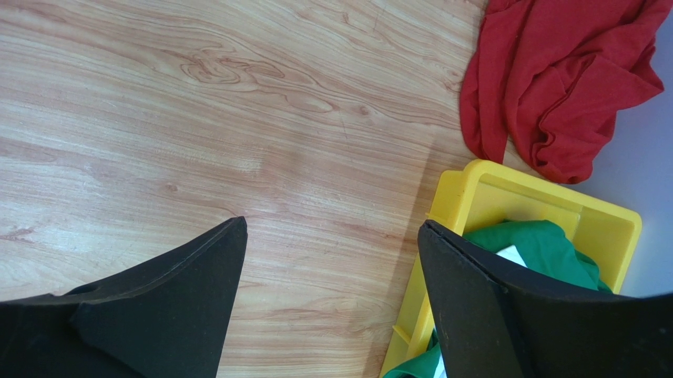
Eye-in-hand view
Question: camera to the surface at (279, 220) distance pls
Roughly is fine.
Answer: 31 cm

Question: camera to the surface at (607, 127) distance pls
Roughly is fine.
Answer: 39 cm

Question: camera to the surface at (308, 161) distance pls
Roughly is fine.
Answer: 31 cm

